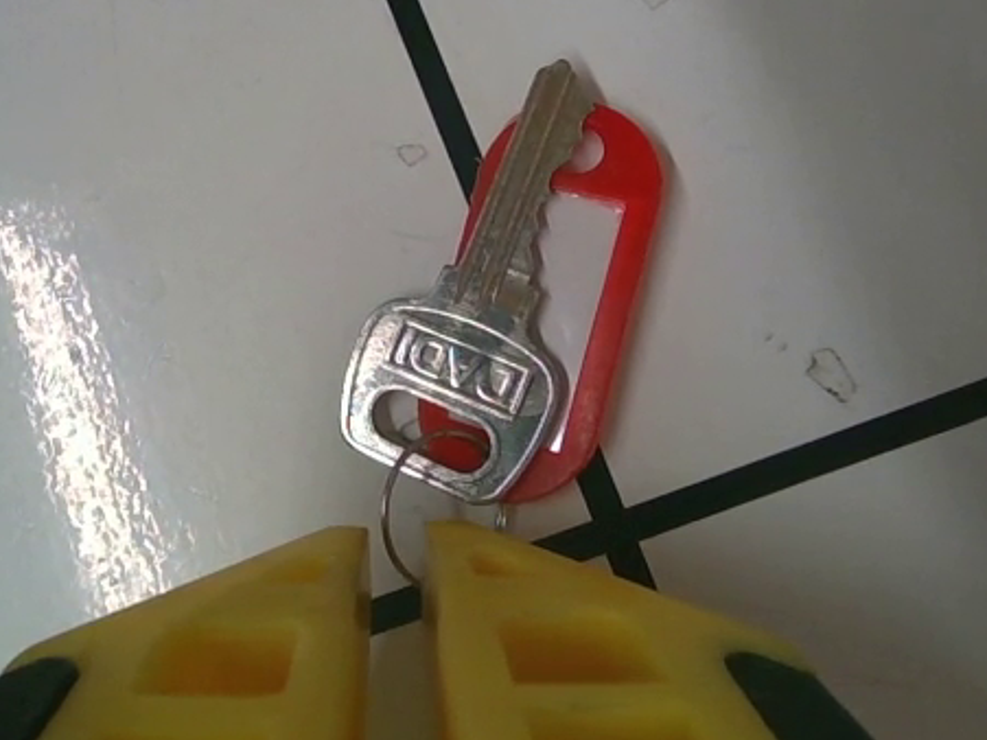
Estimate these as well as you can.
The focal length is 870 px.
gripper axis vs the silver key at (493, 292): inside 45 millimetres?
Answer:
Yes.
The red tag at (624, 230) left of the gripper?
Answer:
No.
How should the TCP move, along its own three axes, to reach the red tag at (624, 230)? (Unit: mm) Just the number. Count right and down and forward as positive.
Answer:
[28, -27, 28]
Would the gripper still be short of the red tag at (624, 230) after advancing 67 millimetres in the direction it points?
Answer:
No.
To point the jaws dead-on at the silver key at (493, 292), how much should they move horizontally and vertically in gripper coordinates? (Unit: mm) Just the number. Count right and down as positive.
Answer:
[12, -21]
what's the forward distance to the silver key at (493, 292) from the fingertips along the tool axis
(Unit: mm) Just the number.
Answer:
24
